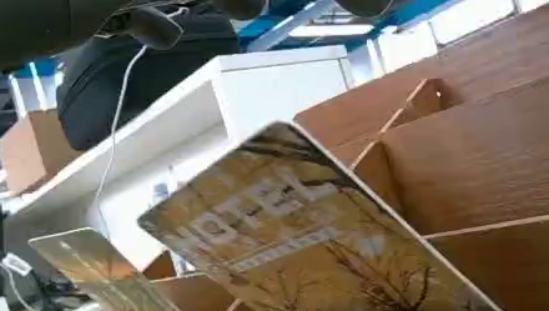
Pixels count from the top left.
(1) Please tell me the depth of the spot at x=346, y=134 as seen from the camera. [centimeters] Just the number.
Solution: 29.9
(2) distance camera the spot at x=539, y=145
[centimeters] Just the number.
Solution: 19.5
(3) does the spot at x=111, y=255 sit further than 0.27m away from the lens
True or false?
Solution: false
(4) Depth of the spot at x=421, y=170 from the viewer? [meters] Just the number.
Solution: 0.222
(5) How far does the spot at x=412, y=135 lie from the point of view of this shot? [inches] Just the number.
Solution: 8.7
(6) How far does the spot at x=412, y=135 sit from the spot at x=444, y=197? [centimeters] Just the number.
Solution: 2.8
